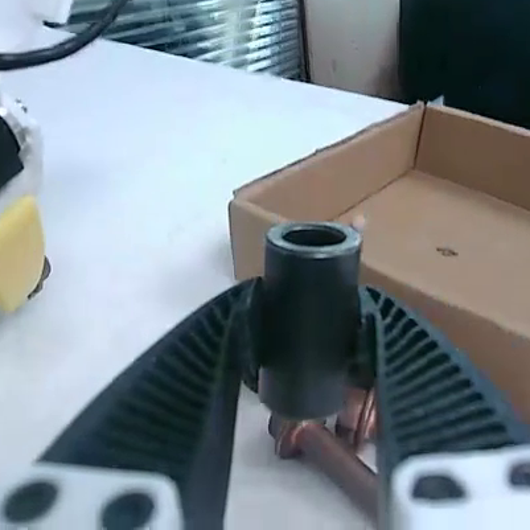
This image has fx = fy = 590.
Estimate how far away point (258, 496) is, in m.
0.18
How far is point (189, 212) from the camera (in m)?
0.35
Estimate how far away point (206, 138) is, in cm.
45.6
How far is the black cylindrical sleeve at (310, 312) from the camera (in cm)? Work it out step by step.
True span ≈ 4.1 cm
Edge pixels: (306, 420), (314, 223)
Apparent span = √((314 - 306)² + (420 - 223)²) = 197 px
Distance from the camera = focal length · true span / apparent span = 590 · 4.1 / 197 = 12.3 cm
